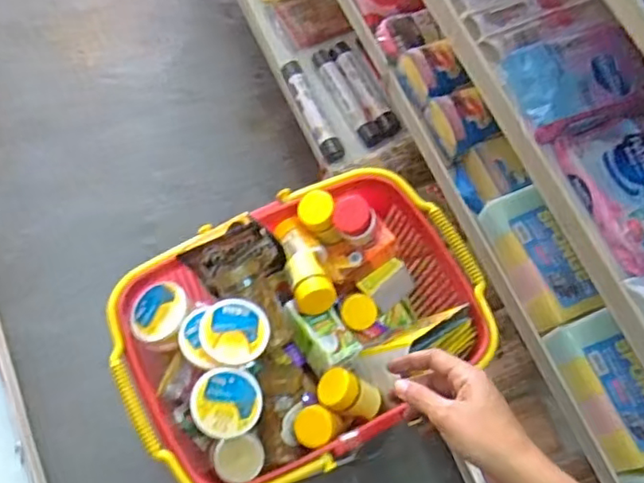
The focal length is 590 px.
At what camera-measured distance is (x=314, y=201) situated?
71.4 cm

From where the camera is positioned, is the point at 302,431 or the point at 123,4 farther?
the point at 123,4

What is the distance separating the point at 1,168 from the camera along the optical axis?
156.6cm

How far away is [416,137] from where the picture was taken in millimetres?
1066

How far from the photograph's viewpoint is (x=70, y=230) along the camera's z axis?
1456 mm

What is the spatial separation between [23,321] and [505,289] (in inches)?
41.55

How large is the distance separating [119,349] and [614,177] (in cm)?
61.2

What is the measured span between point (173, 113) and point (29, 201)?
436 mm

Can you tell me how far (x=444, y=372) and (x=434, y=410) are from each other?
0.043m

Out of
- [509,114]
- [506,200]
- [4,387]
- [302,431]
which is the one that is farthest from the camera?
[4,387]

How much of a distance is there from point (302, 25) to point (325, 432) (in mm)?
1122

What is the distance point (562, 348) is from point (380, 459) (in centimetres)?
59.4

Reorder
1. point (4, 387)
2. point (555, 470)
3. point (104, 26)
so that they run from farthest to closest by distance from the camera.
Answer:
point (104, 26) > point (4, 387) > point (555, 470)

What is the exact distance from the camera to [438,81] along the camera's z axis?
100.3 cm

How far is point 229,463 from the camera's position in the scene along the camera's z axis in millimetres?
595

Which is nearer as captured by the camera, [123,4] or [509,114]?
[509,114]

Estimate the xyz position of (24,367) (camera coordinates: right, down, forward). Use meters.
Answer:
(-0.656, 0.278, 1.248)

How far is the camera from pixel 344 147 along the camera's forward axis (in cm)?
134.3

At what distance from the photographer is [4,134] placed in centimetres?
162.2

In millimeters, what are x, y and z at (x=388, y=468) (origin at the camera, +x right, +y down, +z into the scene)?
(148, 510, 1282)

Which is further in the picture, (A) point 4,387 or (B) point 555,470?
(A) point 4,387

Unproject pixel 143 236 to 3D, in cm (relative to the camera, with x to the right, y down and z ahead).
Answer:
(-44.8, -0.9, 146.3)

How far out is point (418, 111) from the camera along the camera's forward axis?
3.400ft
